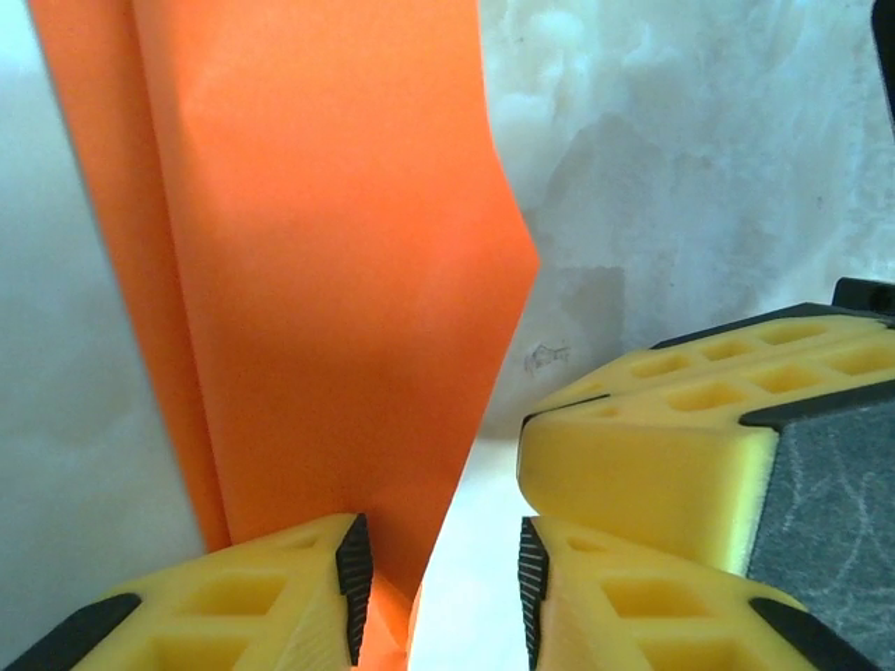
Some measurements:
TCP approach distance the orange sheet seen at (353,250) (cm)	1.4
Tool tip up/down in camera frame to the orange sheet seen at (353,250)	up
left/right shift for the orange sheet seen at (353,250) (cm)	1.4 to the left
